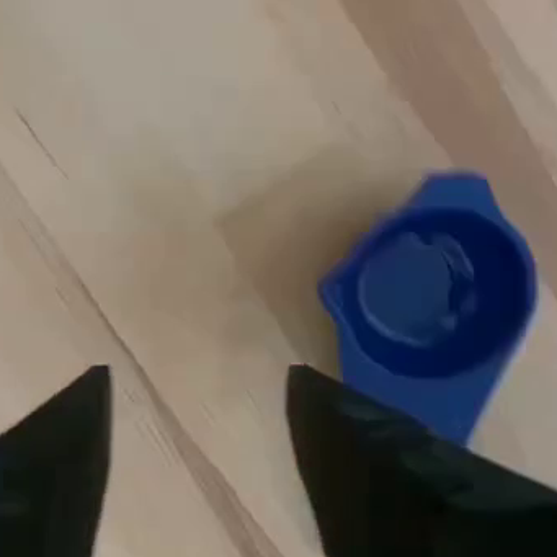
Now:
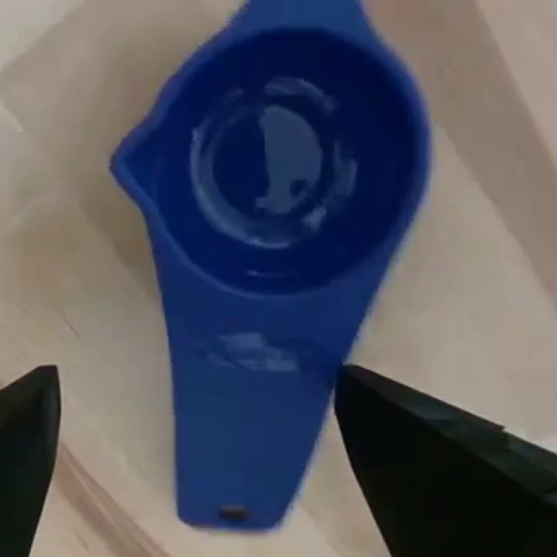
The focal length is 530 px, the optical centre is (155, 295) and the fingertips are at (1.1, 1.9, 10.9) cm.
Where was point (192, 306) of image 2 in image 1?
[363, 387]
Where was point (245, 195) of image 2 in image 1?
[399, 309]
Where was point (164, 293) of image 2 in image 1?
[344, 372]
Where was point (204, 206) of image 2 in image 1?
[367, 315]
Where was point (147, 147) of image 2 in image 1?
[341, 279]
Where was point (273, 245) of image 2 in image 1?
[418, 343]
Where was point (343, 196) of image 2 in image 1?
[469, 311]
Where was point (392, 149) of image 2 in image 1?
[511, 289]
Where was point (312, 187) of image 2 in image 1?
[446, 305]
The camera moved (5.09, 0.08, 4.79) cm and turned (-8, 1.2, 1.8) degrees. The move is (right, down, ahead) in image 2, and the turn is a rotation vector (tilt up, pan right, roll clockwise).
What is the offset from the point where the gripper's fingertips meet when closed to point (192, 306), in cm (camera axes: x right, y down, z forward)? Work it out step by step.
In image 1: (363, 387)
Lens distortion: small
With the camera's turn undone = (363, 387) rotated by (8, -1.2, -1.8) degrees = (349, 305)
Disparity in x = 349 - 192 = 157 px
Pixels from centre = 349 - 155 = 194 px
Depth = (focal length · move right - pixels from centre · move ahead) / disparity = (530 · 5.09 - 194 · 4.79) / 157 = (2697.7 - 929.26) / 157 = 1768.44 / 157 = 11.3 cm
Right of the camera = (x - centre x) · depth / focal length = (192 - 155) · 11.3 / 530 = 0.8 cm
Down from the camera = (y - centre y) · depth / focal length = (306 - 295) · 11.3 / 530 = 0.2 cm
Offset = (right, down, depth) - fingertips = (0.8, 0.2, 11.3) - (1.1, 1.9, 10.9) = (-0.3, -1.7, 0.4) cm
Is that point where the fingertips would close? maybe
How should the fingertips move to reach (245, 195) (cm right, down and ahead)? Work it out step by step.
In image 1: (399, 309)
Lens distortion: small
With the camera's turn undone = (399, 309) rotated by (8, -1.2, -1.8) degrees = (386, 227)
Disparity in x = 386 - 245 = 141 px
Pixels from centre = 386 - 155 = 231 px
Depth = (focal length · move right - pixels from centre · move ahead) / disparity = (530 · 5.09 - 231 · 4.79) / 141 = (2697.7 - 1106.49) / 141 = 1591.21 / 141 = 11.3 cm
Right of the camera = (x - centre x) · depth / focal length = (245 - 155) · 11.3 / 530 = 1.9 cm
Down from the camera = (y - centre y) · depth / focal length = (195 - 295) · 11.3 / 530 = -2.1 cm
Offset = (right, down, depth) - fingertips = (1.9, -2.1, 11.3) - (1.1, 1.9, 10.9) = (0.8, -4.0, 0.4) cm
Is that point where the fingertips would close? no
